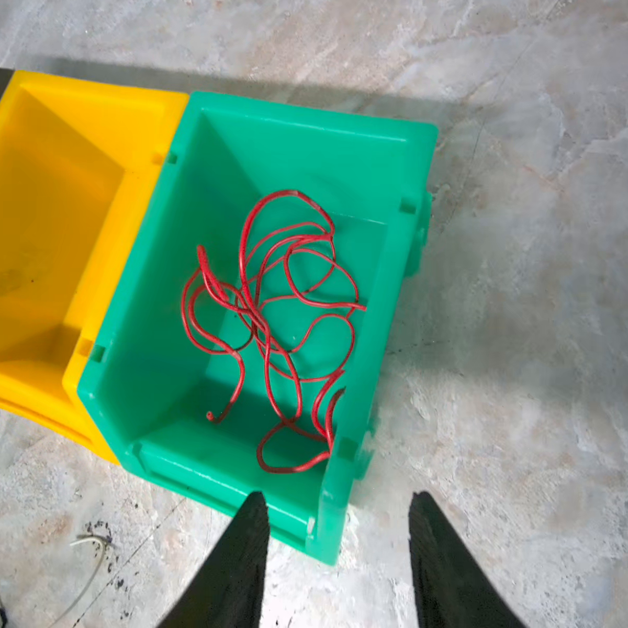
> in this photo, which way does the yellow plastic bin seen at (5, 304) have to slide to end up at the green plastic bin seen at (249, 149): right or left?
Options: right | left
right
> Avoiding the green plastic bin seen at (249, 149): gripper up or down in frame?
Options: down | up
down
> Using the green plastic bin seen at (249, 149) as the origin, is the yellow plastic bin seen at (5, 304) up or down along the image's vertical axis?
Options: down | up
down
